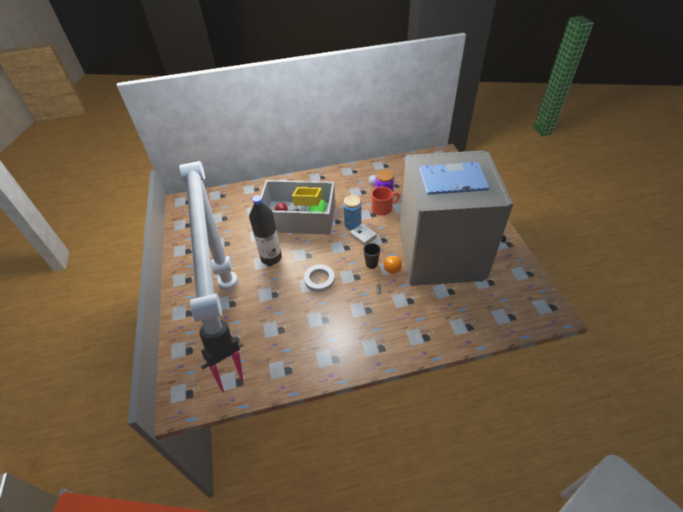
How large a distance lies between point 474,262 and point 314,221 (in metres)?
0.648

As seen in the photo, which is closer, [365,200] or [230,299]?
[230,299]

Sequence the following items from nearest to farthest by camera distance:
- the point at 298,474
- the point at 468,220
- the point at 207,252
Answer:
1. the point at 207,252
2. the point at 468,220
3. the point at 298,474

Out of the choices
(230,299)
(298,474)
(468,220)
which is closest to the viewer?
(468,220)

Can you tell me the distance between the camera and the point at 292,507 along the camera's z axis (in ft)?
5.770

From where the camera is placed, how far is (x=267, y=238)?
1.613 meters

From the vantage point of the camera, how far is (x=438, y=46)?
1.906 meters

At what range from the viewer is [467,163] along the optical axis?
4.848 feet

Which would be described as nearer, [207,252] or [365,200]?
[207,252]

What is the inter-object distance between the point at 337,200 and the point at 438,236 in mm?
659

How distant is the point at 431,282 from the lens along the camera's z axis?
5.319 feet

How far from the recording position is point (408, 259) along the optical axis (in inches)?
63.83

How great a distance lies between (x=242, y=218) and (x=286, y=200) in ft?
0.706

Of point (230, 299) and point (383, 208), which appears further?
point (383, 208)

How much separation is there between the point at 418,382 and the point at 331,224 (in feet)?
2.923

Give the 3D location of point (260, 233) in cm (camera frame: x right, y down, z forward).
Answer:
(-29.6, -8.3, 158.9)

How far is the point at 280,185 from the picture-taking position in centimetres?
189.9

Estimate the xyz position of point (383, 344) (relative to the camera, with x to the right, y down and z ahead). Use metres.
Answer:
(0.143, 0.299, 1.469)

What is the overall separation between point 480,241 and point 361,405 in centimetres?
100.9

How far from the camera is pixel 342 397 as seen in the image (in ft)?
6.751

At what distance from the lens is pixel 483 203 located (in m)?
1.358

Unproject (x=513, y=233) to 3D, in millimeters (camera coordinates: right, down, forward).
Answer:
(710, -93, 1788)

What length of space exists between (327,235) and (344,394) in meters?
0.791
